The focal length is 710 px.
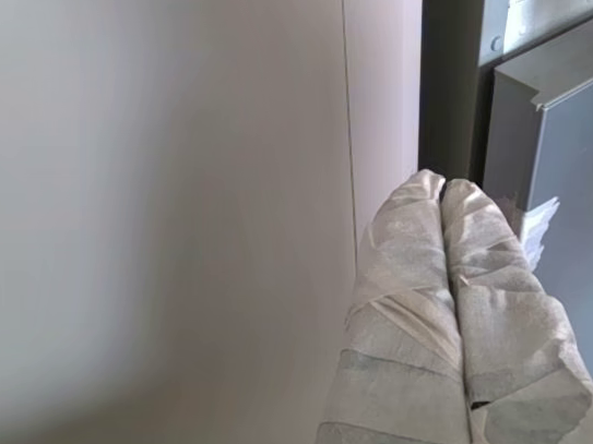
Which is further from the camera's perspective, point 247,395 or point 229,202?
point 247,395

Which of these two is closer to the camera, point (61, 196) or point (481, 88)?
point (61, 196)

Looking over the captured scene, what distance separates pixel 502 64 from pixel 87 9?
297mm

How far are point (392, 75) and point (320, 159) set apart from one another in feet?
0.25

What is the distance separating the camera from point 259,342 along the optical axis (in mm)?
576

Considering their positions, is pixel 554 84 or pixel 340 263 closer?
pixel 554 84

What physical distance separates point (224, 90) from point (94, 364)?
0.20 m

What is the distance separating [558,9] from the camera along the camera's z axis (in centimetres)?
54.1

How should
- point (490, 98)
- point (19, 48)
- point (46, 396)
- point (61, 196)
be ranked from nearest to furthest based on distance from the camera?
point (19, 48)
point (61, 196)
point (46, 396)
point (490, 98)

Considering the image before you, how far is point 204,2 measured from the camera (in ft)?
1.25

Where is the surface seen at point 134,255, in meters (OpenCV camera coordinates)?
(-0.096, 0.021, 0.448)

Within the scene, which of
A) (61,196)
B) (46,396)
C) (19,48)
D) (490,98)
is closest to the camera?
(19,48)

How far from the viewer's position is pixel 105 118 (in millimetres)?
384

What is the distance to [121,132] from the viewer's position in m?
0.39

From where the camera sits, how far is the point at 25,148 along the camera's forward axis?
0.37m

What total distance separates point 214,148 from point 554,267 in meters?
0.36

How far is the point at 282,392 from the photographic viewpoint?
0.64 metres

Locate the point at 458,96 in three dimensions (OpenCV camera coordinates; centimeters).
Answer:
(12.6, -9.7, 54.6)

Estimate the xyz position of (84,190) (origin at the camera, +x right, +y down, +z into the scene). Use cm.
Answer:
(-11.2, -1.7, 40.2)

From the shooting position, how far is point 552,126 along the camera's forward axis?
495 mm

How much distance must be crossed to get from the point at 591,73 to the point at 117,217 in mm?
342

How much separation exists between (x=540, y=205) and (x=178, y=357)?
298mm

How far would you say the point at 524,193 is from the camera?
53.4 cm
